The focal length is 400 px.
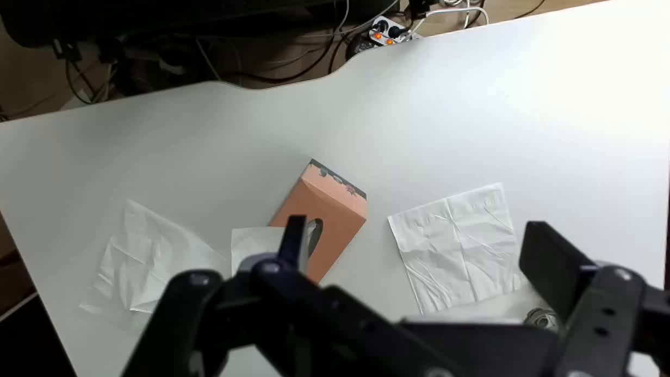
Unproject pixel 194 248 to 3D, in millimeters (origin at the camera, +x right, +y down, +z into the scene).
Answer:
(-267, 114, 763)

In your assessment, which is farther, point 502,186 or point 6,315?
point 6,315

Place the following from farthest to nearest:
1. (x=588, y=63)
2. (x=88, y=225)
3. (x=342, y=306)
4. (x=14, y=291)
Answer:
(x=14, y=291), (x=88, y=225), (x=588, y=63), (x=342, y=306)

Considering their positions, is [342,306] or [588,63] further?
[588,63]

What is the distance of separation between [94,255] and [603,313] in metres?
0.88

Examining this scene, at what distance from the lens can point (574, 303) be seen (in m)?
0.13

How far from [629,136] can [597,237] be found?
0.19 meters

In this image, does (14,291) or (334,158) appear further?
(14,291)

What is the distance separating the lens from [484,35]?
0.63 m

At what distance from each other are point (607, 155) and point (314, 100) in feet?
1.67

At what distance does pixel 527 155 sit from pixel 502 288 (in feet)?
0.84

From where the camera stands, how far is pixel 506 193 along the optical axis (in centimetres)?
70.4

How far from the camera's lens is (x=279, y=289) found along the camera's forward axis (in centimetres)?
10.6

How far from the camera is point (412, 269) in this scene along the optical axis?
0.75 meters

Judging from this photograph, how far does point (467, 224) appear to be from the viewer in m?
0.72

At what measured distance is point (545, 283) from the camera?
140 millimetres

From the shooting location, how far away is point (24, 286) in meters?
1.43

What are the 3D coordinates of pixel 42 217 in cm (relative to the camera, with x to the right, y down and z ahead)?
(-55.3, 5.6, 76.6)

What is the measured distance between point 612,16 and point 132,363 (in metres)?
0.77

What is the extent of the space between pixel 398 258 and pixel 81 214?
0.60 meters

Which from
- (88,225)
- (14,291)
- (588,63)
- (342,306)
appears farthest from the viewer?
(14,291)

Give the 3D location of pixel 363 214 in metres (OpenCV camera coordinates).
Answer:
(0.043, 0.040, 0.604)

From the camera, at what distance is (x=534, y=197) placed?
0.70 metres
